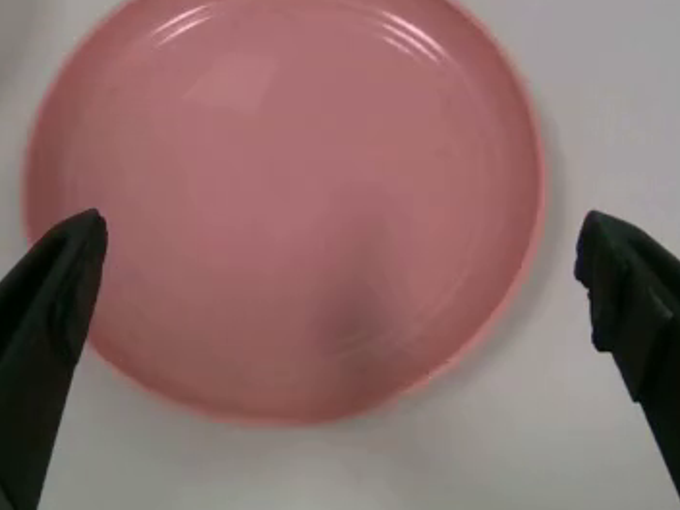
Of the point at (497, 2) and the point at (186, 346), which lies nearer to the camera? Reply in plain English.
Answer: Between the point at (497, 2) and the point at (186, 346), the one that comes first in depth is the point at (186, 346).
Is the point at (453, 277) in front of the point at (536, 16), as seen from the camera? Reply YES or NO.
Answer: YES
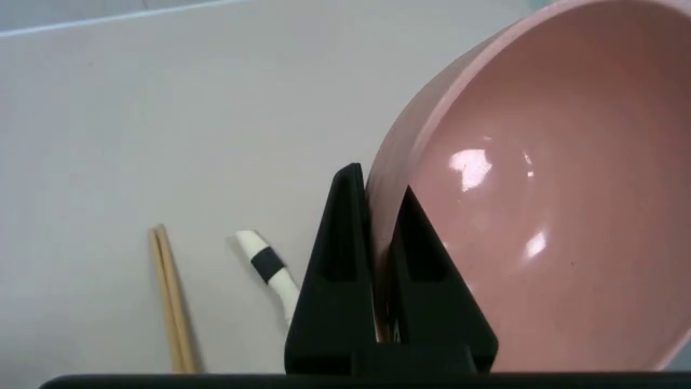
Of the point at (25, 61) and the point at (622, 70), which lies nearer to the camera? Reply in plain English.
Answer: Between the point at (25, 61) and the point at (622, 70), the one that comes first in depth is the point at (622, 70).
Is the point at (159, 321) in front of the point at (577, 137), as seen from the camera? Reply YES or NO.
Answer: NO
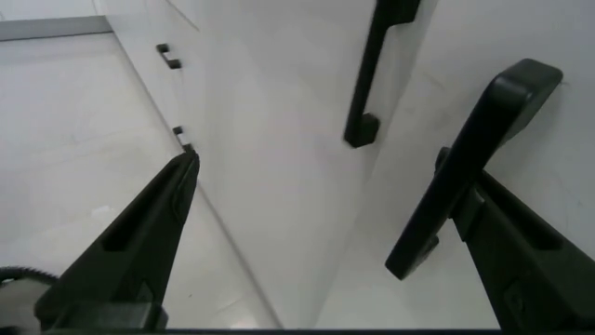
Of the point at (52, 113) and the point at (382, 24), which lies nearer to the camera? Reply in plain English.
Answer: Between the point at (52, 113) and the point at (382, 24), the one that comes first in depth is the point at (382, 24).
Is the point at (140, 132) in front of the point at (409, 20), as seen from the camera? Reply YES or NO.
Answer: NO
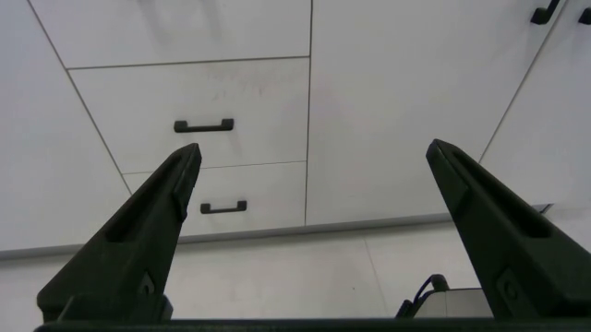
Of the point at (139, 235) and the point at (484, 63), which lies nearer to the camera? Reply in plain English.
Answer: Between the point at (139, 235) and the point at (484, 63), the one that comes first in depth is the point at (139, 235).
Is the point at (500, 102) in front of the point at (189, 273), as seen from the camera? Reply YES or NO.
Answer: YES
